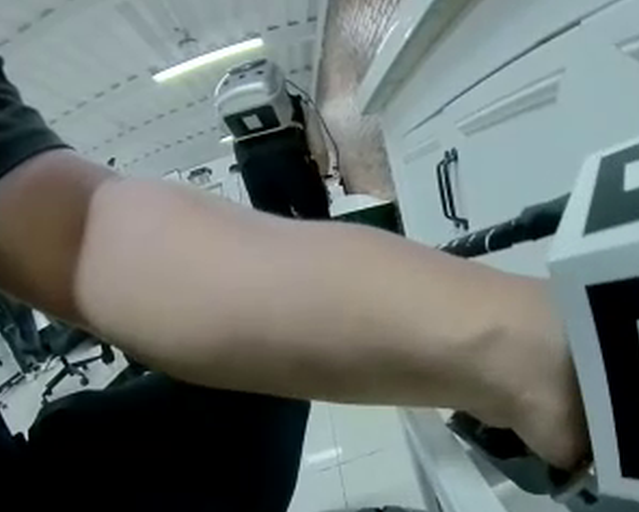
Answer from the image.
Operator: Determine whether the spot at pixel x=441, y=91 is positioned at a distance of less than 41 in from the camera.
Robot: Yes
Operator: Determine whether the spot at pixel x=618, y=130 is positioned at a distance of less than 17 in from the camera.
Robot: Yes
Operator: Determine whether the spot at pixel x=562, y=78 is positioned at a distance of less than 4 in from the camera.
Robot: No
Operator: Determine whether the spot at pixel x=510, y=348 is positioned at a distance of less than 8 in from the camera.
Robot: Yes
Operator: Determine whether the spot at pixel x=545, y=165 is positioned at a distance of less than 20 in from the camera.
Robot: Yes
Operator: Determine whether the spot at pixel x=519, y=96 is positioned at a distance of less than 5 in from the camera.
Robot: No
